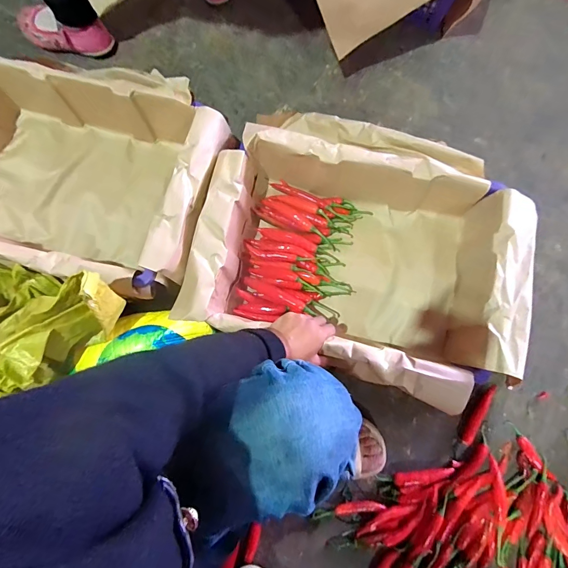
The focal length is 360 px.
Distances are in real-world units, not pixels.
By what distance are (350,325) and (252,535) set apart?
408mm

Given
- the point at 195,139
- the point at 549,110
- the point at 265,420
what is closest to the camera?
the point at 265,420

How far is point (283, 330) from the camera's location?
55.1 cm

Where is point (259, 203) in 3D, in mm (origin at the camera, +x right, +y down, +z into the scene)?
(-49, -163, 729)

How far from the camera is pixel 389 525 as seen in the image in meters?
0.63

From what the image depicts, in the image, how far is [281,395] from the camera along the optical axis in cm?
27.3

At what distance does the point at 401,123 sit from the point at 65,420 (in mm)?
834

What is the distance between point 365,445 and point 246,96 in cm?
77.2

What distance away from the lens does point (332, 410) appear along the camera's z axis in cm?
27.6

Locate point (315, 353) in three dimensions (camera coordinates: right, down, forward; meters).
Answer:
(0.048, 0.106, 0.552)

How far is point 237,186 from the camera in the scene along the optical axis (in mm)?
618

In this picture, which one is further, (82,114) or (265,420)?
(82,114)

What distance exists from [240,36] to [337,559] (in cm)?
111.7

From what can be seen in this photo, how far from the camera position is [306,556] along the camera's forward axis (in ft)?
2.08

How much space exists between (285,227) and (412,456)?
0.49 metres

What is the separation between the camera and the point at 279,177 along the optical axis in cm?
74.2

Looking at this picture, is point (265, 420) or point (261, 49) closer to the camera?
point (265, 420)

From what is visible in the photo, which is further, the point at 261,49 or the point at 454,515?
the point at 261,49

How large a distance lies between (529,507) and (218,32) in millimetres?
1179

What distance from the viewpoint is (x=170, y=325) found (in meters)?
0.57

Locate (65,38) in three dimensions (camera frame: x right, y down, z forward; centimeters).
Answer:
(-49.9, -56.0, 82.0)

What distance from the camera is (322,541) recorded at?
25.14 inches

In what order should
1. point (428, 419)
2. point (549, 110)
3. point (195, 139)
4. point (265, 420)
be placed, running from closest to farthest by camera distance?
1. point (265, 420)
2. point (195, 139)
3. point (428, 419)
4. point (549, 110)
